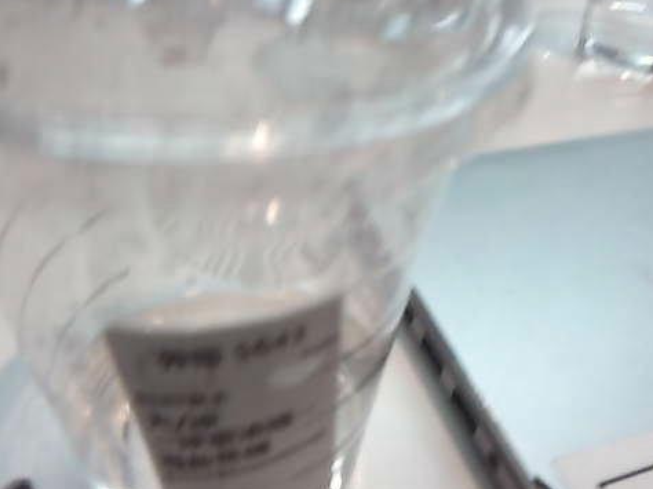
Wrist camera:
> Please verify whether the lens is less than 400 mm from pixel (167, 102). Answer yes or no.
Yes
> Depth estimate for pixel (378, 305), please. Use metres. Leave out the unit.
0.211
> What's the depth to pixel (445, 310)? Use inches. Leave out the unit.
7.4
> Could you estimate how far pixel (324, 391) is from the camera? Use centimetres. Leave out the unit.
9.9
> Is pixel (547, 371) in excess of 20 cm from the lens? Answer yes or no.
No
